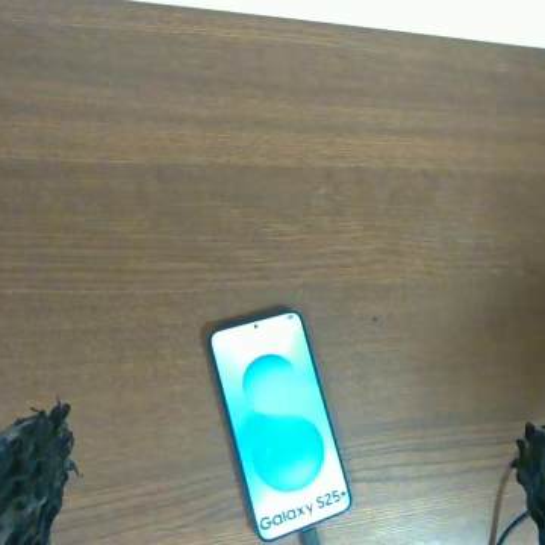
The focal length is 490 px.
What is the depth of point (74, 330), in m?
0.355
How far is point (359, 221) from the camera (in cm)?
43.4
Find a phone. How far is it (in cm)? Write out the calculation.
Location: (288, 453)
Edges: (234, 435), (326, 411)
Span in pixels = √((326 - 234)² + (435 - 411)²) = 95 px
True span ≈ 7.3 cm
Distance from the camera = focal length · true span / span in pixels = 490 · 7.3 / 95 = 37.7 cm
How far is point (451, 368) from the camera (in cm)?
43.0
